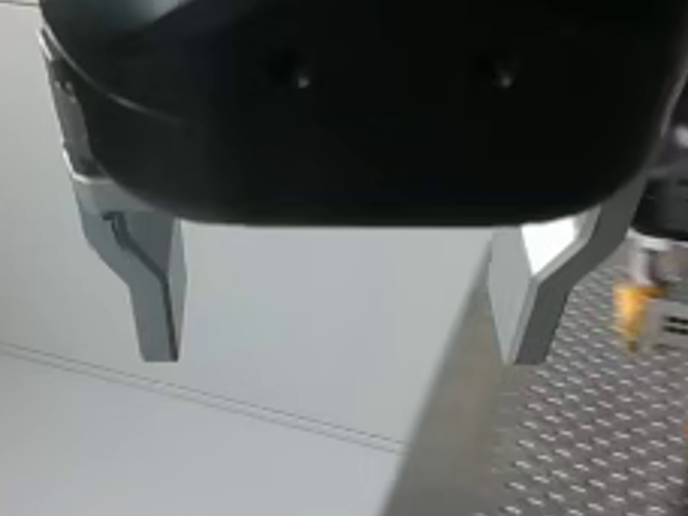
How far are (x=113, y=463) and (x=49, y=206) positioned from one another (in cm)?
45.7

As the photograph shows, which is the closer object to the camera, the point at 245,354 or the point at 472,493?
the point at 472,493

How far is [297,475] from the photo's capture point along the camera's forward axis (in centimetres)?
151.0

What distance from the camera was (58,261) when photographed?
5.314ft

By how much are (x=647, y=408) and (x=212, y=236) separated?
1.005 meters

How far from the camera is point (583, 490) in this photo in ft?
1.681

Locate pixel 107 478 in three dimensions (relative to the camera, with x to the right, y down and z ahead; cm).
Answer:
(-38.9, 36.3, 147.4)

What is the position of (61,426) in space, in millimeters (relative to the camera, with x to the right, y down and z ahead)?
(-498, 299, 1581)

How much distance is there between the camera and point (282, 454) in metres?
1.554

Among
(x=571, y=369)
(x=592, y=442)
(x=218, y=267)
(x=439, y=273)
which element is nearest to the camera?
(x=592, y=442)

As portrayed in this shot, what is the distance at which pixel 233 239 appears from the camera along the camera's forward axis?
1.485 m

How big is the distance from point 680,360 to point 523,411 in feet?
0.440

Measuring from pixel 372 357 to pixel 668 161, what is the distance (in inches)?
44.17

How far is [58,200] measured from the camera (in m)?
1.557

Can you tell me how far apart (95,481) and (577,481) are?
111.4cm

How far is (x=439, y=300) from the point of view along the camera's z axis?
4.686 ft

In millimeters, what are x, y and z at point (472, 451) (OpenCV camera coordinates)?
(74, 112, 534)

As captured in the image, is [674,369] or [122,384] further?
[122,384]

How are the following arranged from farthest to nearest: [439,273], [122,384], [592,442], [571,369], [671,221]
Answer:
[122,384] → [439,273] → [571,369] → [592,442] → [671,221]

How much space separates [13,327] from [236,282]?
1.669 ft

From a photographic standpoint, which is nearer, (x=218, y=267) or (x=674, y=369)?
(x=674, y=369)

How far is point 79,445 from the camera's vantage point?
5.054 feet

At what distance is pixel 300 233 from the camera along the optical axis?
1449 mm
